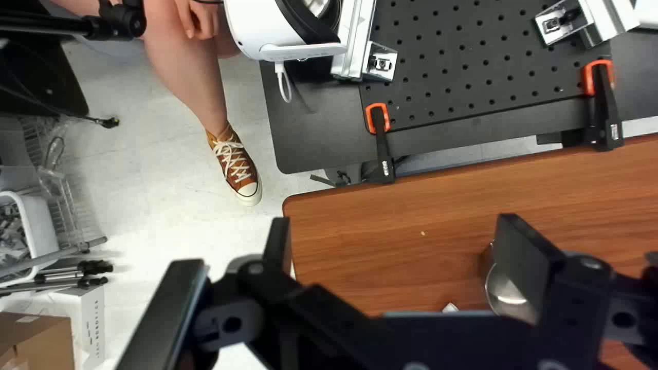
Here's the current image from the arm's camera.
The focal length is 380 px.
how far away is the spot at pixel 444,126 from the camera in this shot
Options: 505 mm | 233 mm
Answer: 505 mm
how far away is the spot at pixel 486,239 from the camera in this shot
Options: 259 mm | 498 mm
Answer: 498 mm
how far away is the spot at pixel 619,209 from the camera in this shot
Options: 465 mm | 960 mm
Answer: 465 mm
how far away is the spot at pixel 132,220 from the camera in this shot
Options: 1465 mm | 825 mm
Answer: 1465 mm
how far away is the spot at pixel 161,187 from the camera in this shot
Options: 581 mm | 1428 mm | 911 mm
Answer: 1428 mm
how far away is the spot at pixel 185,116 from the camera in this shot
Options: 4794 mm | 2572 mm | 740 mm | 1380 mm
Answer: 1380 mm
